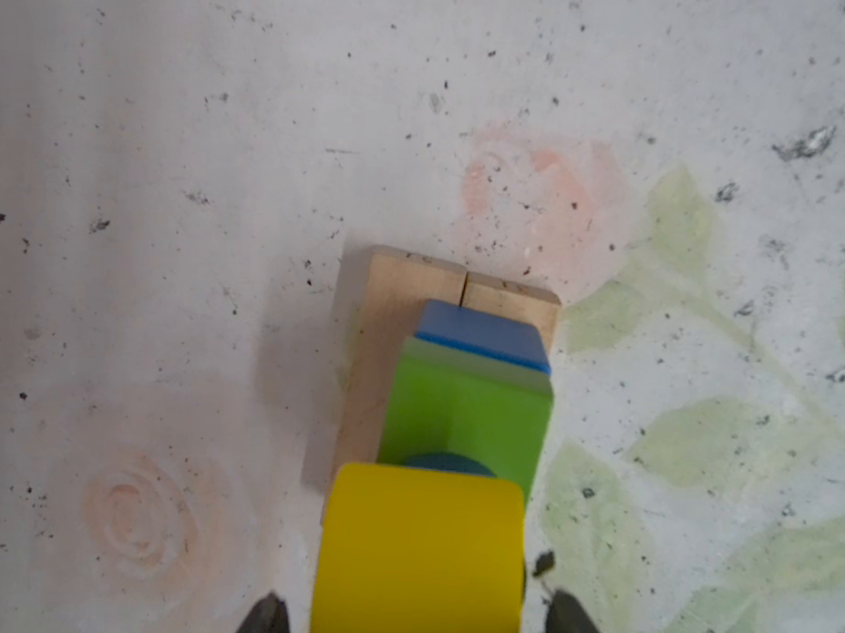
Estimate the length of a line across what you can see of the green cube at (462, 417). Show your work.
True size ≈ 3.0 cm
Opposite edges: (390, 398), (544, 439)
Size in the image = √((544 − 390)² + (439 − 398)²) = 159 px
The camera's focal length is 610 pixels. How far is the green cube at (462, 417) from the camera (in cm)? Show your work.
Depth = focal length × true size ÷ size in the image = 610 × 3.0 ÷ 159 = 11.5 cm
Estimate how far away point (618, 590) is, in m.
0.18
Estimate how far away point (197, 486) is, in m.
0.19
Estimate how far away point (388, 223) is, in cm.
16.9
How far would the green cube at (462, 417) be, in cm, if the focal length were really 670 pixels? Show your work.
Depth = focal length × true size ÷ size in the image = 670 × 3.0 ÷ 159 = 12.6 cm
